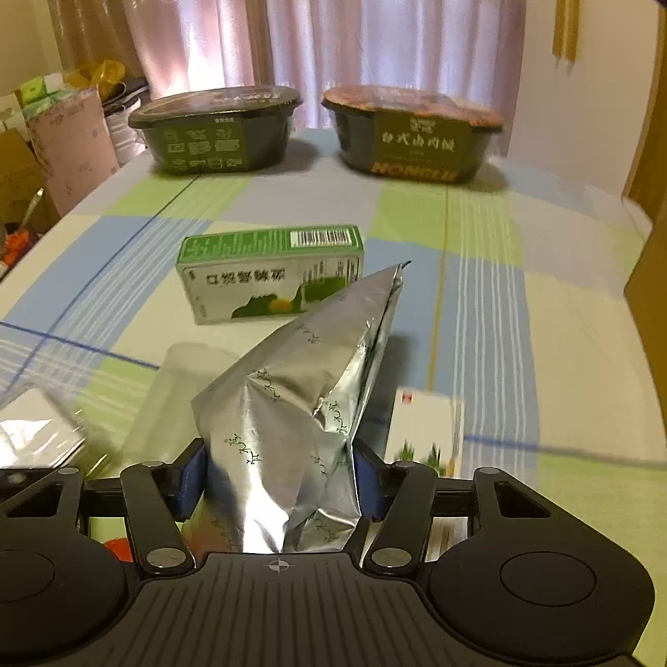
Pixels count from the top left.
quick depth q: does the crumpled silver foil pouch need to go farther from the cam or closer to the cam to get to the green carton seen at column 272, row 274? Farther
Is the green carton seen at column 272, row 274 narrow enough to go between the gripper's fingers at their full opening of 3.4 cm? Write 1 for yes and 0 for no. 0
Answer up or down. In the frame, which way is the green carton seen at column 272, row 274 from the crumpled silver foil pouch? Up
